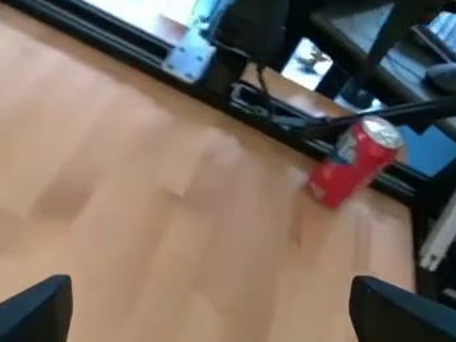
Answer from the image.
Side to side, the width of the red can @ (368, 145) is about 6 cm.
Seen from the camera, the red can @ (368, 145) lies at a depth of 51 cm.
